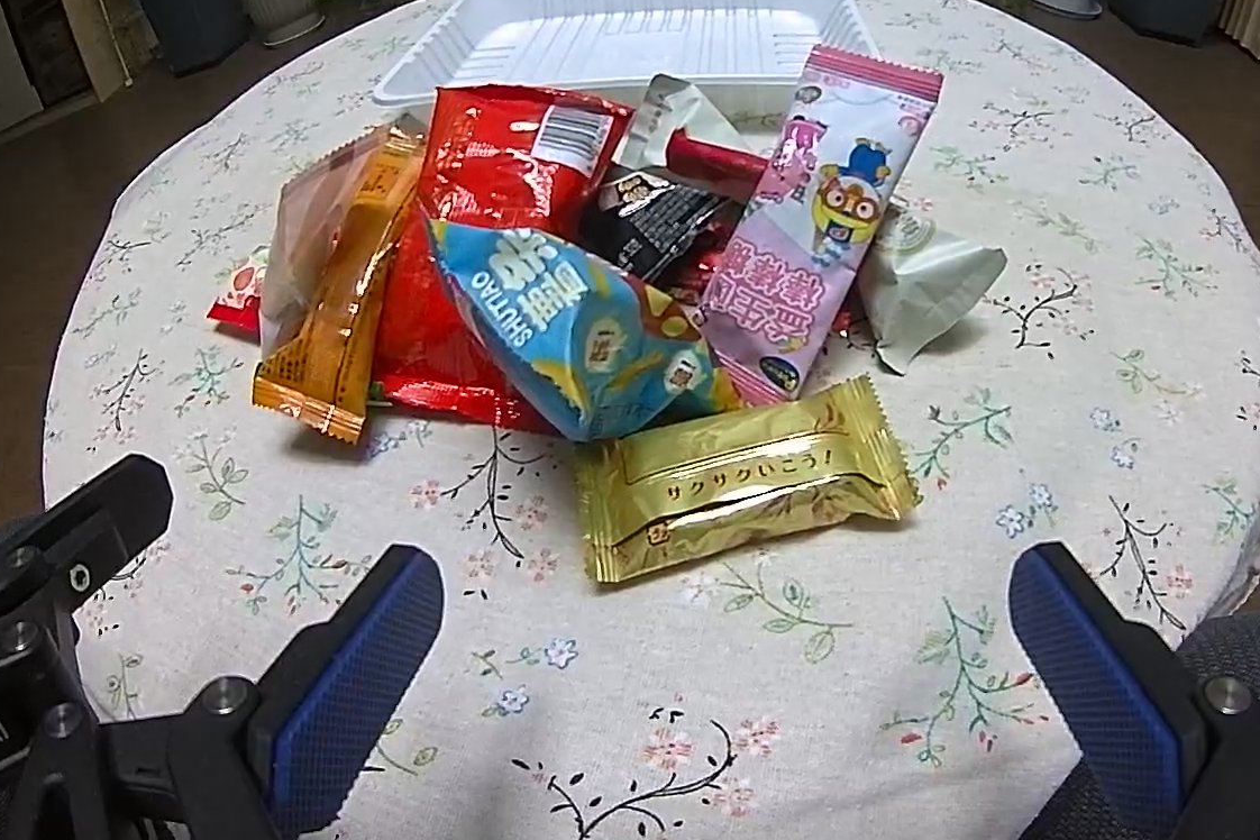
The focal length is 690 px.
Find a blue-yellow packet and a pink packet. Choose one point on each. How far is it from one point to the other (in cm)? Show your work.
Blue-yellow packet: at (594, 346), depth ≈ 15.8 cm
Pink packet: at (856, 118), depth ≈ 20.4 cm
Offset across the image ≈ 10.1 cm
Depth offset = 20.4 − 15.8 = 4.6 cm
Distance = √(offset across the image² + depth offset²) = √(10.1² + 4.6²) = 11.1 cm
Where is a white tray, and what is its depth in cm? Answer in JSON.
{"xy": [750, 26], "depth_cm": 42.7}
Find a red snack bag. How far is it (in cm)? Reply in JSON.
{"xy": [512, 153], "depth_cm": 21.4}
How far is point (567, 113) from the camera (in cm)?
22.6
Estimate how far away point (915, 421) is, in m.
0.206
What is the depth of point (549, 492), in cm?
19.4
